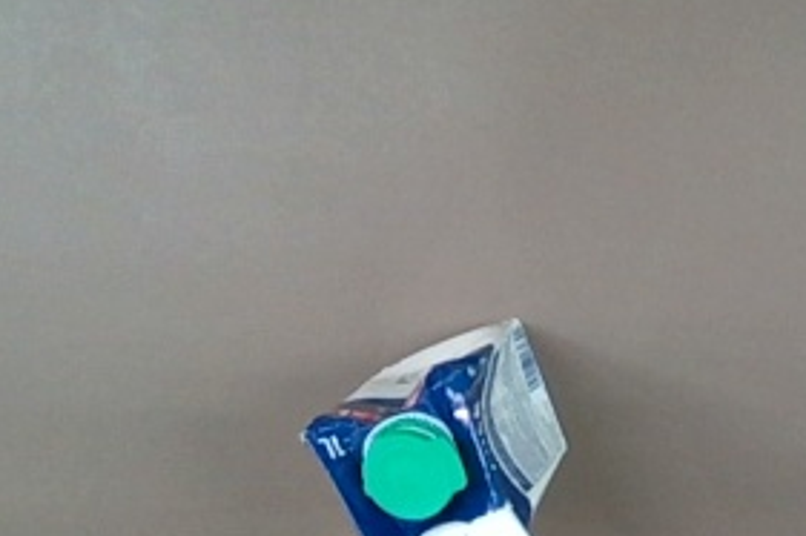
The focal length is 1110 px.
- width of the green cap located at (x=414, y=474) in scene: 3.3 centimetres
